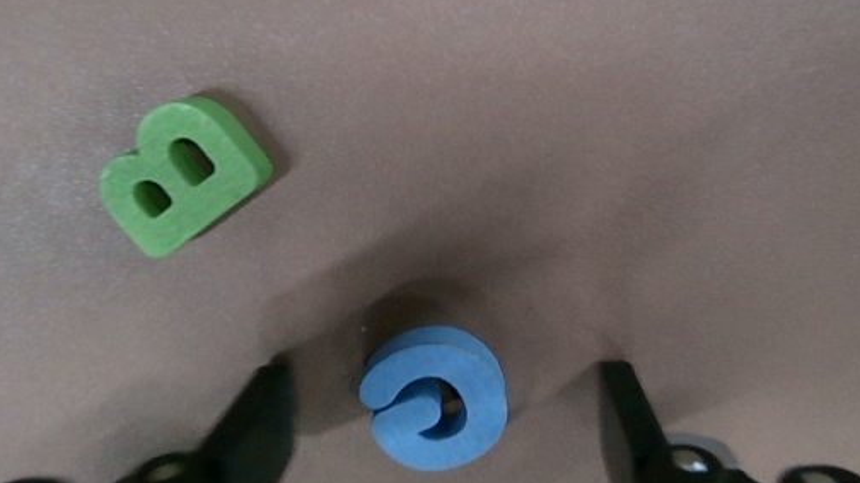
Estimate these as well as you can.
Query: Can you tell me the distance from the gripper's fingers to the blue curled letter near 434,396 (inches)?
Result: 0.6in.
